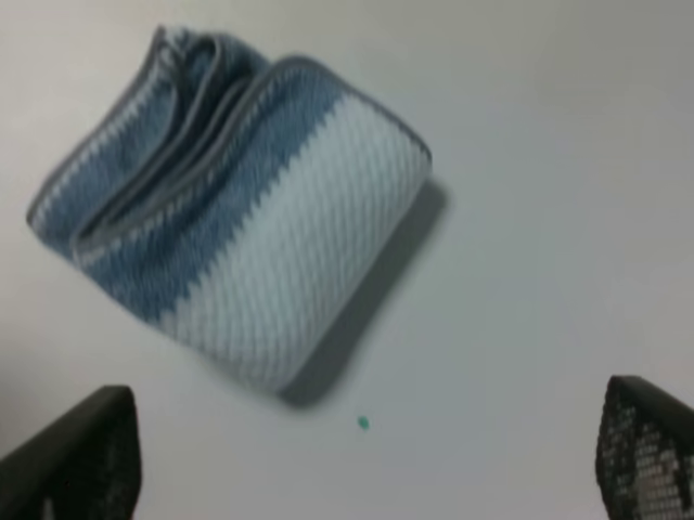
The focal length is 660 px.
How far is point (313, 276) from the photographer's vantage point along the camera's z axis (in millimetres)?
368

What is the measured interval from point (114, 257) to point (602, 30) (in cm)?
35.3

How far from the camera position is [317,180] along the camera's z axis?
0.367 metres

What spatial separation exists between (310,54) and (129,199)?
16.4cm

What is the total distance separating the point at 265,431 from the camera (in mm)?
414

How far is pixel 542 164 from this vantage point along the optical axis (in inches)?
17.47

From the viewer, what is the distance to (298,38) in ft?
1.457

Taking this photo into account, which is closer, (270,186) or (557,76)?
(270,186)

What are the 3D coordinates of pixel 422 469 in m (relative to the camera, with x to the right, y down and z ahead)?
(0.046, 0.131, 0.417)

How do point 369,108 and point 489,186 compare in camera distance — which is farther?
point 489,186

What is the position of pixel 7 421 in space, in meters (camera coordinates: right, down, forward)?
(-0.209, 0.098, 0.407)

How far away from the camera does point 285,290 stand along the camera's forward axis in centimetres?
36.1

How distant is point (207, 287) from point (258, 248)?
3.4cm

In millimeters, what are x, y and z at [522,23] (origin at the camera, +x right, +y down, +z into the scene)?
(118, -163, 455)

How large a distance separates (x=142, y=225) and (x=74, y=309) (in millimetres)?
118

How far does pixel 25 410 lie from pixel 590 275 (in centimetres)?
36.7

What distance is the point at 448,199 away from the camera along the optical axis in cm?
43.7

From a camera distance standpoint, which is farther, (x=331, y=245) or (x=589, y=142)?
(x=589, y=142)

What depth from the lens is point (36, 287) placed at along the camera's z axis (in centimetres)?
41.7

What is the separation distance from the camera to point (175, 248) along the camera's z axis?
1.123 ft

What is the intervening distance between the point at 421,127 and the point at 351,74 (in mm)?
58
